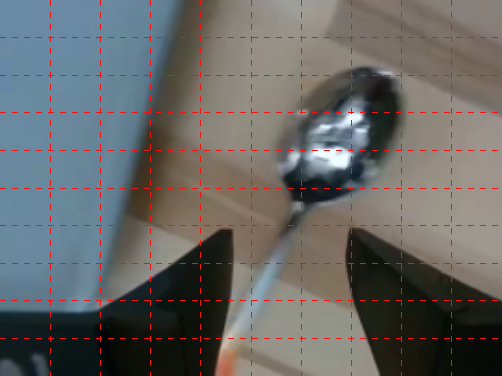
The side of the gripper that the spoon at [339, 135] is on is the right.
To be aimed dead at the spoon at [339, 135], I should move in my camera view up.
